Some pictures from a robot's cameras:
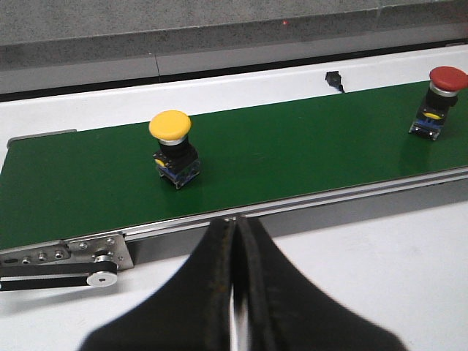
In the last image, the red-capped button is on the right.
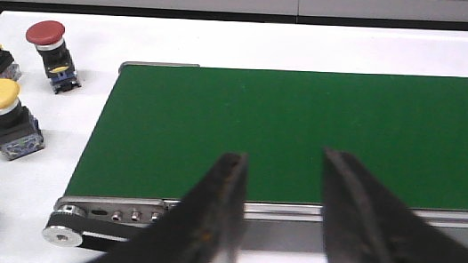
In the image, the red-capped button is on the left.
